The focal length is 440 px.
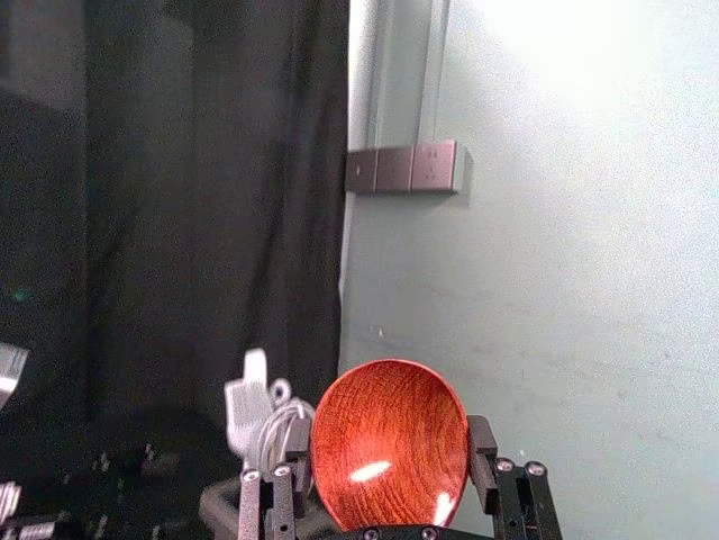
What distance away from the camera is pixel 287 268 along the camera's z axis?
945mm

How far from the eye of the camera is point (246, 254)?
0.90 metres

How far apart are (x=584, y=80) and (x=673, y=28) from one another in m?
0.12

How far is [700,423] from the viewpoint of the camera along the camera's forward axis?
58.6 centimetres

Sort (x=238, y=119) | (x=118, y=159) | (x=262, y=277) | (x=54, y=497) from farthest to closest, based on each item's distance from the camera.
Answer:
1. (x=262, y=277)
2. (x=238, y=119)
3. (x=118, y=159)
4. (x=54, y=497)

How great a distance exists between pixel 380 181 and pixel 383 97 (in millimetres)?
192

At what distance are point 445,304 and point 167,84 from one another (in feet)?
2.10

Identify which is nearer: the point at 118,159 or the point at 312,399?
the point at 118,159

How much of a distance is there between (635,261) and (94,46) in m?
0.89

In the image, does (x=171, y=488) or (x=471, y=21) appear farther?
(x=471, y=21)

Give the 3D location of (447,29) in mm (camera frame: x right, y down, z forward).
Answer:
(167, -454, 827)

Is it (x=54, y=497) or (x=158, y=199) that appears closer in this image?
(x=54, y=497)

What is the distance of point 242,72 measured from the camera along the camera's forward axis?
85.2 cm

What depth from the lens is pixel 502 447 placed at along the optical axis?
761mm

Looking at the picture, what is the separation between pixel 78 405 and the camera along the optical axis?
75.1 centimetres

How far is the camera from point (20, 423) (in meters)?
0.70

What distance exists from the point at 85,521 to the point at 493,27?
34.71 inches

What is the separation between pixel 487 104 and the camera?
78.0 cm

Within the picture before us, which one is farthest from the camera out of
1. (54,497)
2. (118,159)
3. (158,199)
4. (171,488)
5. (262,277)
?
(262,277)

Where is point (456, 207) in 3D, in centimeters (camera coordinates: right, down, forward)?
(18.1, -11.7, 81.9)

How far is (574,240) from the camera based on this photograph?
0.69 m

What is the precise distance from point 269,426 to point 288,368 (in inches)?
27.07

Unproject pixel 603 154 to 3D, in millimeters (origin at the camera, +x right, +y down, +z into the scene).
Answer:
(369, -175, 660)
